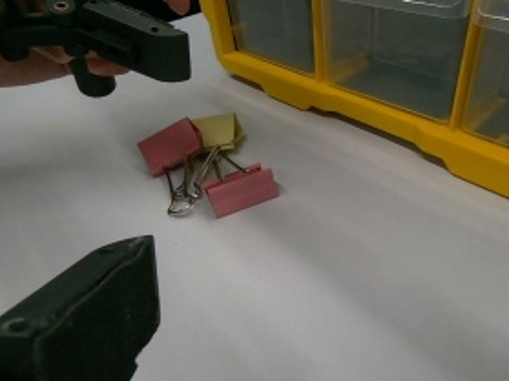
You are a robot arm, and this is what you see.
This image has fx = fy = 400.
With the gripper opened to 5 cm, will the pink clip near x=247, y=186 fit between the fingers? Yes
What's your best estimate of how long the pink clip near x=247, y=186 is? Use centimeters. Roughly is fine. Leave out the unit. 4
